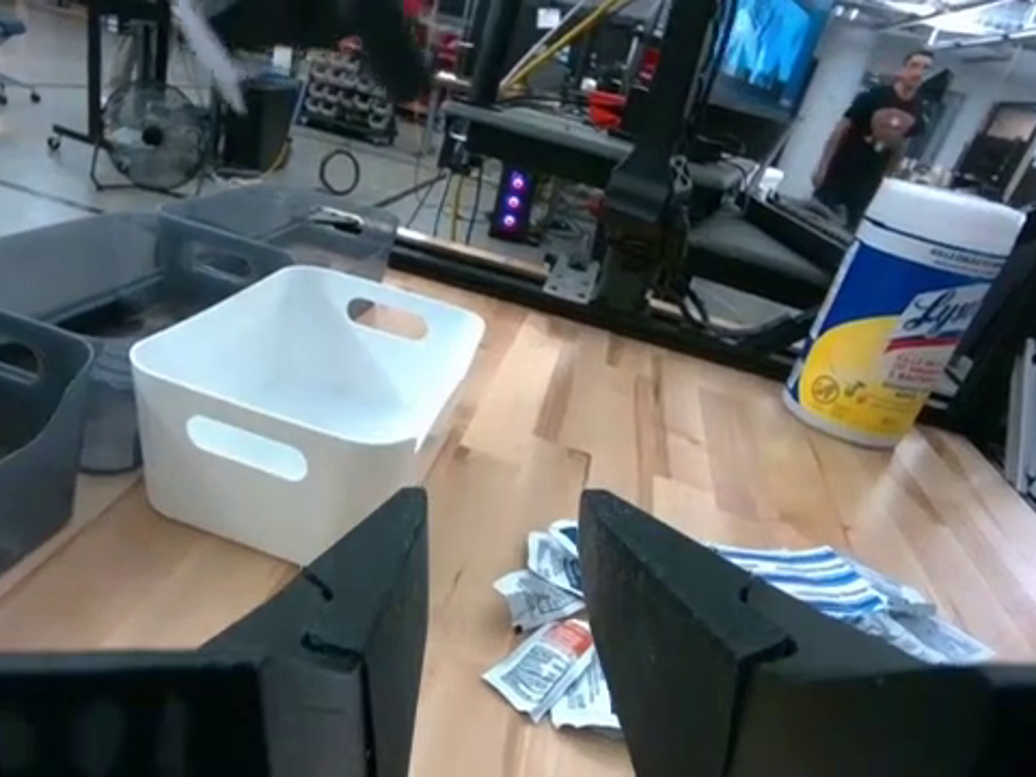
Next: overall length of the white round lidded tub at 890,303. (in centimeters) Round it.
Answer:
21
